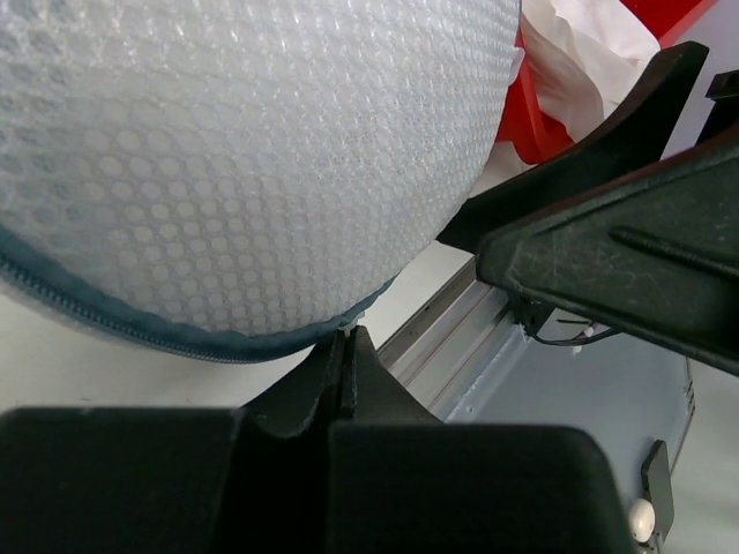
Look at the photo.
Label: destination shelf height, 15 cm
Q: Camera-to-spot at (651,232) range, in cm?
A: 11.0 centimeters
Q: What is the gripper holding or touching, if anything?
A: The edge of a bubble-textured pouch
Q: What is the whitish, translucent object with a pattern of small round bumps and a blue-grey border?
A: It appears to be a pouch made of bubble-textured plastic with a zip along its edge.
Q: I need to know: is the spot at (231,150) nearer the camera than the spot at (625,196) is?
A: yes
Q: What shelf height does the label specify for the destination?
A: The label specifies a destination shelf height of 15 cm.
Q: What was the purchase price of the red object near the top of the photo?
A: The price of the red object cannot be determined from the photo.
